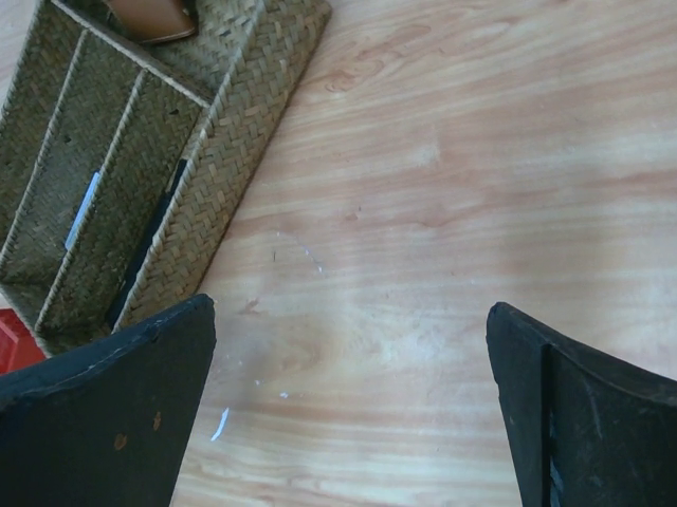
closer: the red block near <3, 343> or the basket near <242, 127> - The basket
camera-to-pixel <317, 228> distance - 329 mm
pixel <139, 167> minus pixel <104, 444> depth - 286 mm
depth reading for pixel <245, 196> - 364 mm
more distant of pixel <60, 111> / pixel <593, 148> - Pixel <60, 111>
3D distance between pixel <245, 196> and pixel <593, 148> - 247 mm
